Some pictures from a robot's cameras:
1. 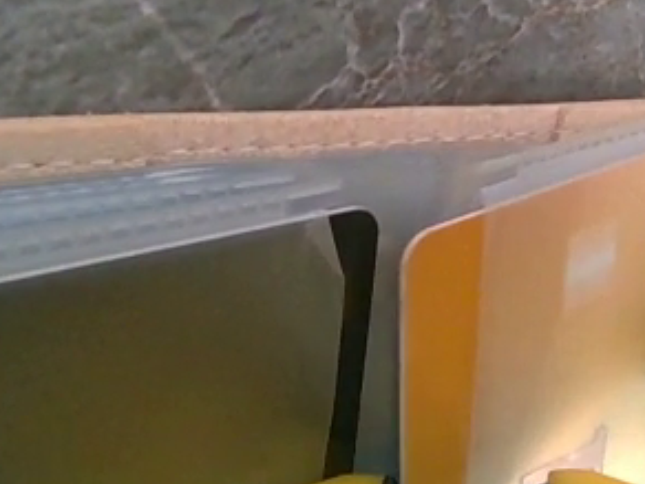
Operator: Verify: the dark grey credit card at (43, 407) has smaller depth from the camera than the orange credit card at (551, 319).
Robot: yes
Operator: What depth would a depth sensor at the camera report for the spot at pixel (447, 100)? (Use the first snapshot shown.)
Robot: 86 millimetres
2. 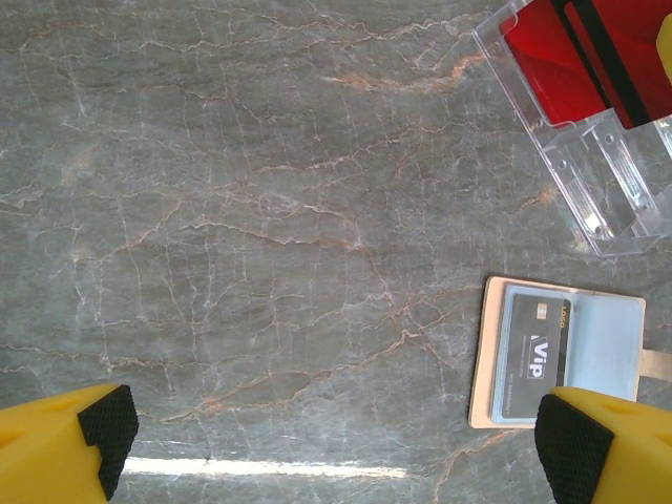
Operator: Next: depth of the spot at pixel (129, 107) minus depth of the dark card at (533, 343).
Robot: -75 millimetres
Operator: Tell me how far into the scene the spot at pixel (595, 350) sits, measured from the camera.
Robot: 306 millimetres
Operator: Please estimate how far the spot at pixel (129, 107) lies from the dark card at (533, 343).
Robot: 296 millimetres
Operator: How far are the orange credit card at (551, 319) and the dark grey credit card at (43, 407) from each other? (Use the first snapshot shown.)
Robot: 55 millimetres
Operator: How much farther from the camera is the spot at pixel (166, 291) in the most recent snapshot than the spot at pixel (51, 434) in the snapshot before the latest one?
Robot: 144 millimetres
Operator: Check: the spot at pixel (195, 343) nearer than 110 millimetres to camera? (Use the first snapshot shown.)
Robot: yes
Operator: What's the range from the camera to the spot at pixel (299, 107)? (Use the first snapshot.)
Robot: 79 millimetres
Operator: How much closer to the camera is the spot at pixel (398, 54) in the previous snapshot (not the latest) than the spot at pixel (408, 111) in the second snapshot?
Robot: 186 millimetres
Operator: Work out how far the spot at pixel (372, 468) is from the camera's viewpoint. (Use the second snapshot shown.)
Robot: 260 millimetres
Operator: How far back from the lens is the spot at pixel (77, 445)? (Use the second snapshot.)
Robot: 75 millimetres
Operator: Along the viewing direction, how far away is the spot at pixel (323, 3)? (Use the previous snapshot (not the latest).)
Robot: 76 millimetres
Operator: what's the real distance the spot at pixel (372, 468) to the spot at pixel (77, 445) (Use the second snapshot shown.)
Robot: 223 millimetres
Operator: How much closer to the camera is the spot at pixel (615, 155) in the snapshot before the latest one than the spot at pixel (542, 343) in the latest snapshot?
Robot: 195 millimetres
